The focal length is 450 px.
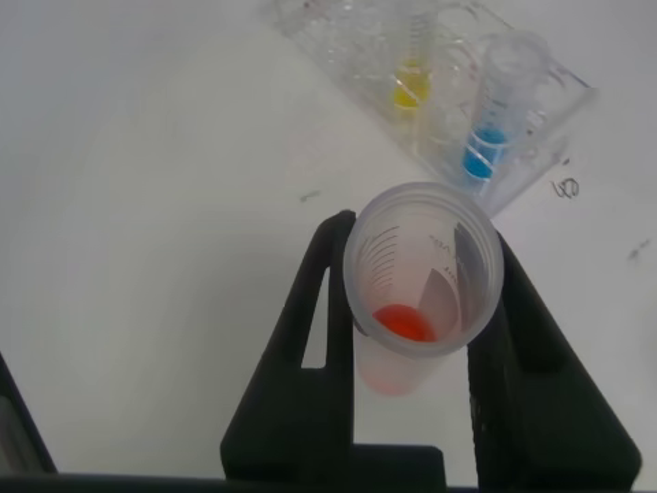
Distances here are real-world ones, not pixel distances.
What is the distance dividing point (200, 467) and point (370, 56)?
0.323 metres

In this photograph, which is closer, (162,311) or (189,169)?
(162,311)

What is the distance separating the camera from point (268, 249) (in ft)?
1.051

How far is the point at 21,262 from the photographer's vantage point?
13.59 inches

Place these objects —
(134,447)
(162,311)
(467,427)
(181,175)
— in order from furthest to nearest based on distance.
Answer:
(181,175) → (162,311) → (134,447) → (467,427)

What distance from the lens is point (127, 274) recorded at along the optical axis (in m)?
0.330

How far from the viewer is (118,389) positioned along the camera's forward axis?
0.987ft

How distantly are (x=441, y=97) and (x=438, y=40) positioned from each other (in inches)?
2.45

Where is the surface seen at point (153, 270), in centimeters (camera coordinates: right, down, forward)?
(-12.3, 1.7, 32.8)

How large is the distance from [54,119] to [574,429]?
441mm

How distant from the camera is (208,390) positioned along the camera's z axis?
0.956ft

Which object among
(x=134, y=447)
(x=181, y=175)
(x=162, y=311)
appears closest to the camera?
(x=134, y=447)

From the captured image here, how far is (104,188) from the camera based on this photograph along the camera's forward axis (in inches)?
14.12

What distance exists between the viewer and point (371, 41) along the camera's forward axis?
368 millimetres

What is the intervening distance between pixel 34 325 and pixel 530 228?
35.1cm

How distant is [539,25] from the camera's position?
359 mm

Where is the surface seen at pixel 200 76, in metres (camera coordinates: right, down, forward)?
(-0.107, -0.144, 0.387)

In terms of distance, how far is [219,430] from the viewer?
0.282 meters

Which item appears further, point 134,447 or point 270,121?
point 270,121

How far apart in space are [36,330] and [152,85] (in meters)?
0.212

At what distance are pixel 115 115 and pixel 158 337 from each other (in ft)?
0.637

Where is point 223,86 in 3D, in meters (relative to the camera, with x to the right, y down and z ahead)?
(-0.086, -0.132, 0.379)

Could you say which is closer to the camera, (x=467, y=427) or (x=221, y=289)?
(x=467, y=427)
